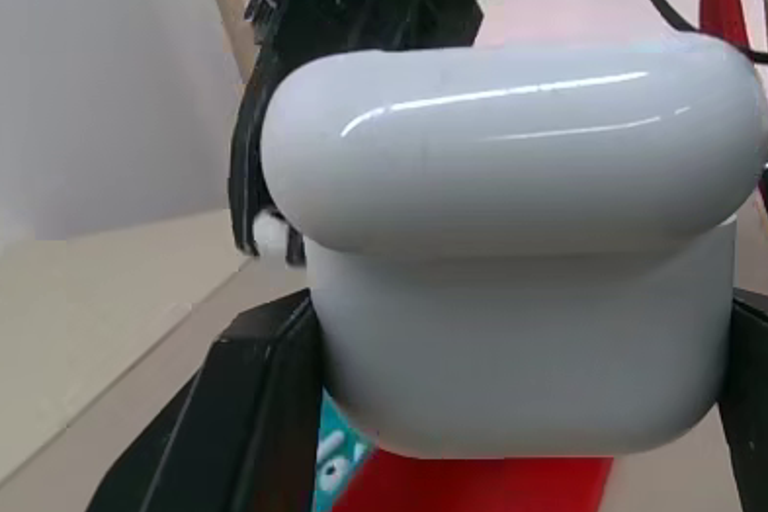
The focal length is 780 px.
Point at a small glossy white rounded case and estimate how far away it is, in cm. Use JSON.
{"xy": [512, 212], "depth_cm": 7.6}
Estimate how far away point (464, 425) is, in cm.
9.2
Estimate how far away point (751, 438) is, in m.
0.085
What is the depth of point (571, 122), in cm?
7.3
